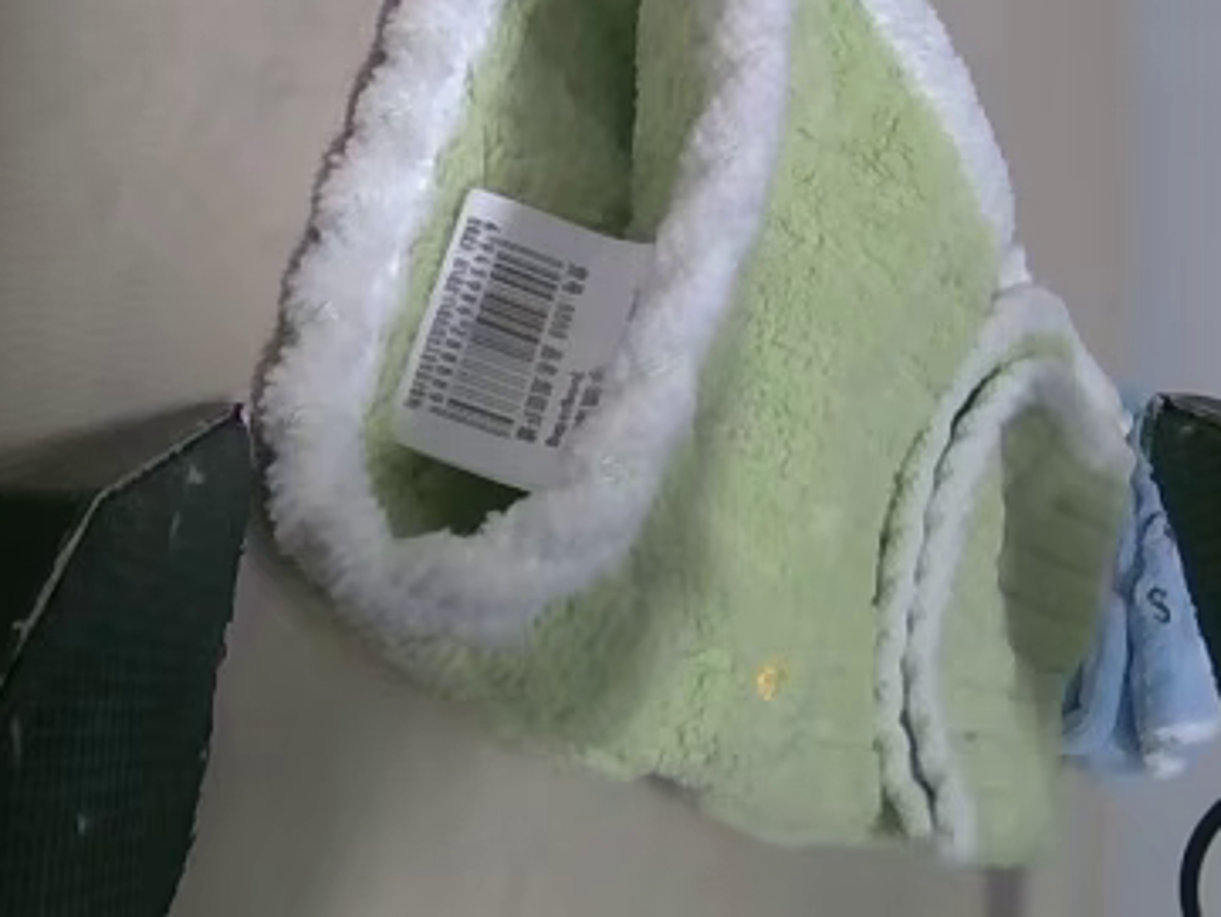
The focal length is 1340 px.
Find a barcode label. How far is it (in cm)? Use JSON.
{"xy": [532, 296], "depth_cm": 11.8}
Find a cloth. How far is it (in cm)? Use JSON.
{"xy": [796, 593], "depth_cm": 15.7}
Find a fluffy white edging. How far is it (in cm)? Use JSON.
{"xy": [444, 583], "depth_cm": 10.1}
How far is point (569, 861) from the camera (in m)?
0.142
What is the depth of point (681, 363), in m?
0.113
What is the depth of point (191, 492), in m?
0.084
